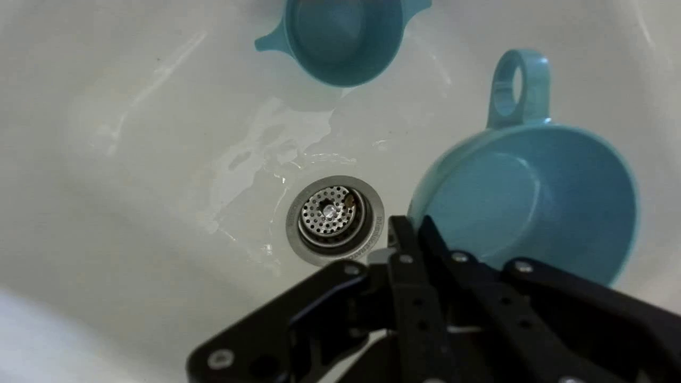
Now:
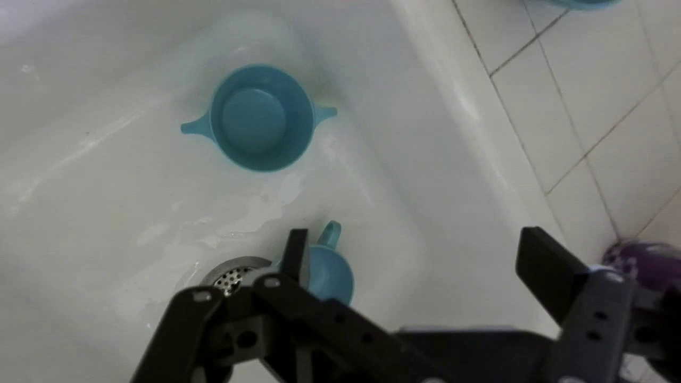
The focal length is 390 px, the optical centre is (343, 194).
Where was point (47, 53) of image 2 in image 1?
out of view
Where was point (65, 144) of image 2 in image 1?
[141, 74]
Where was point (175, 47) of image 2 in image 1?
out of view
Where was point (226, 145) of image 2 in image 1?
[305, 58]
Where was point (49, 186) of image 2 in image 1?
[136, 120]
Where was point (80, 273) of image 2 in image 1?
[180, 202]
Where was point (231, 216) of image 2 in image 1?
[315, 135]
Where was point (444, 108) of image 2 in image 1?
out of view
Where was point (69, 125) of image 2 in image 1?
[140, 52]
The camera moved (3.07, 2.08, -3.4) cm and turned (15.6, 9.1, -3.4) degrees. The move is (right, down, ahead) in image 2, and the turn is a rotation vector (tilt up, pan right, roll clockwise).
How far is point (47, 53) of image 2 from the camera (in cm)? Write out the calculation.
Same point in image 1: out of view, so can't triangulate
Depth ≈ 33.8 cm
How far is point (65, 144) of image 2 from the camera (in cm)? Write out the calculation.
Same point in image 1: (141, 74)
Lens distortion: small
Without the rotation = (141, 74) rotated by (-15.6, -9.1, 3.4) degrees = (73, 164)
Shift in y = 164 - 144 = 20 px
Pixels from centre = 164 - 194 = -30 px
Depth = (focal length * move down - pixels from centre * move ahead) / shift = (390 * 2.08 - (-30) * (-3.4)) / 20 = (811.2 - 102) / 20 = 709.2 / 20 = 35.5 cm
